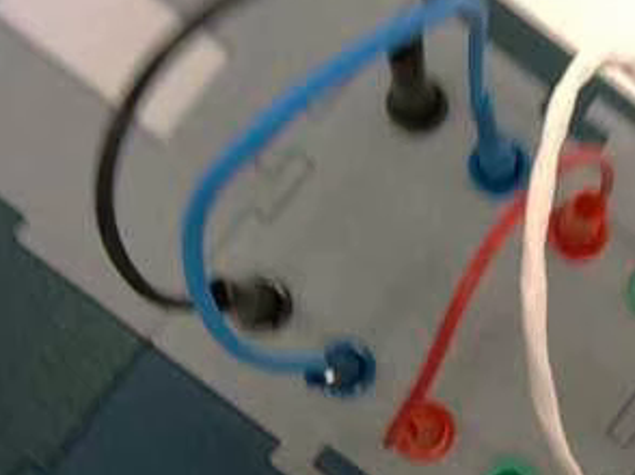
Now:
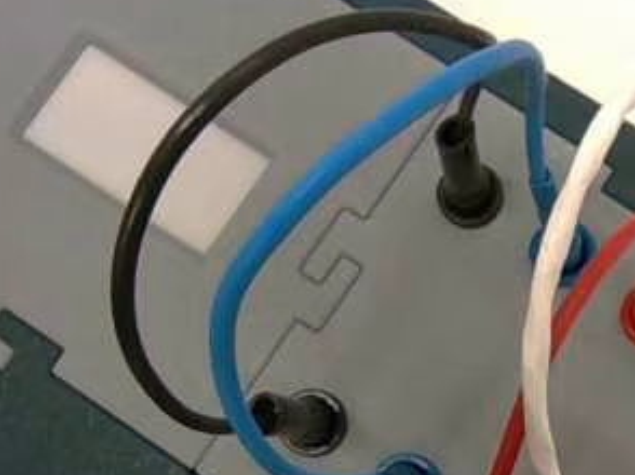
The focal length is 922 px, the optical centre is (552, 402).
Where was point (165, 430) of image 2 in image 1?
[125, 302]
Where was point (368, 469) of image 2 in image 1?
[310, 349]
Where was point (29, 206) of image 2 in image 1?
out of view
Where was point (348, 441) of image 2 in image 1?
[293, 322]
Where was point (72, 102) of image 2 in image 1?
out of view
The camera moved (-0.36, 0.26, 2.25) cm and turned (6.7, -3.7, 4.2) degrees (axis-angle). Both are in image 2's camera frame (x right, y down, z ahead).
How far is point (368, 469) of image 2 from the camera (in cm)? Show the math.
Same point in image 1: (310, 349)
Lens distortion: small
With the camera's turn undone = (310, 349) rotated by (-6.7, 3.7, -4.2) degrees = (373, 472)
Parallax in x = 373 - 368 = 5 px, too small to triangulate
Depth by eye: about 18.4 cm
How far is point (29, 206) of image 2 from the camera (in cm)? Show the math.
Same point in image 1: out of view, so can't triangulate
Depth by eye: about 19.2 cm
